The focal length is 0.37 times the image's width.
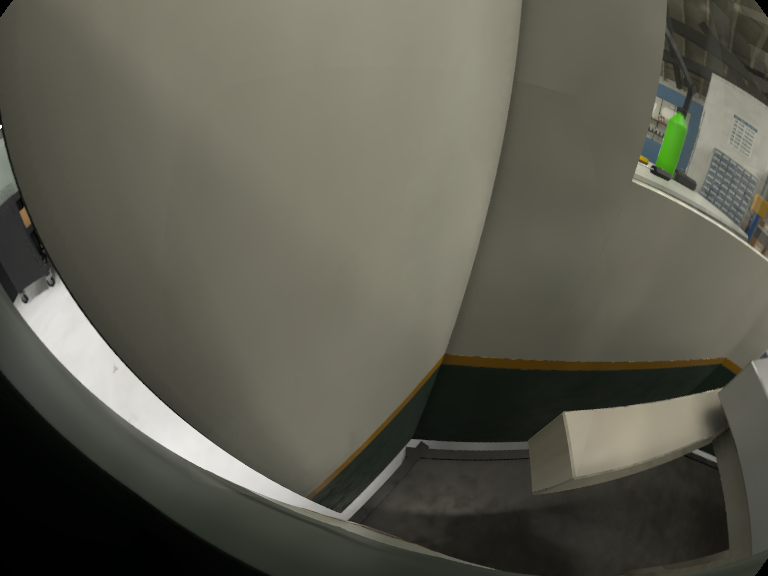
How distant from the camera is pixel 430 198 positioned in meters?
0.164

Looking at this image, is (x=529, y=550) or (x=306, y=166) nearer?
(x=306, y=166)

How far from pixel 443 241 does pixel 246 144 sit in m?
0.168

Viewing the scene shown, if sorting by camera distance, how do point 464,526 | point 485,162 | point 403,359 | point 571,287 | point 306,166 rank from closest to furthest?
point 306,166 → point 485,162 → point 403,359 → point 571,287 → point 464,526

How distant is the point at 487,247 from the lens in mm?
297

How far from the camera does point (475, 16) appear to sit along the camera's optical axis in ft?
0.340

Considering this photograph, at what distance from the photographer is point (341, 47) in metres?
0.069

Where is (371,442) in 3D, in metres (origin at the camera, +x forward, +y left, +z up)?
(0.354, 0.017, -0.215)

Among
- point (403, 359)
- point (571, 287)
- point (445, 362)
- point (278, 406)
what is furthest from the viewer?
point (445, 362)

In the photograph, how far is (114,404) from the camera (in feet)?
2.437

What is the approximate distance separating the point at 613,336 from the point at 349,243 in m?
0.481

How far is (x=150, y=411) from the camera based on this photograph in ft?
2.528

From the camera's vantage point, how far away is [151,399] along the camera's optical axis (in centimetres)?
80.9

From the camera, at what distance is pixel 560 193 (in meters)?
0.240

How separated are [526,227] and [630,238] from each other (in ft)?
0.498

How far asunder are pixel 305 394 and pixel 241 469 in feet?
2.790

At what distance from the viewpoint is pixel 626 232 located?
248mm

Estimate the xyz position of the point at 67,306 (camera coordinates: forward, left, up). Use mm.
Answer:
(1087, 2239, -131)

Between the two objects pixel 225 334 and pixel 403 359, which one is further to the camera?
pixel 403 359

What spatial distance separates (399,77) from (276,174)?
0.067 meters

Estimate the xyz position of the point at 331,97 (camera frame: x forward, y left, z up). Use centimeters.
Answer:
(7.9, 1.8, 6.4)

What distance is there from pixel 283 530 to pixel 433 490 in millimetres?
797

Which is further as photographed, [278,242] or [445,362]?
[445,362]
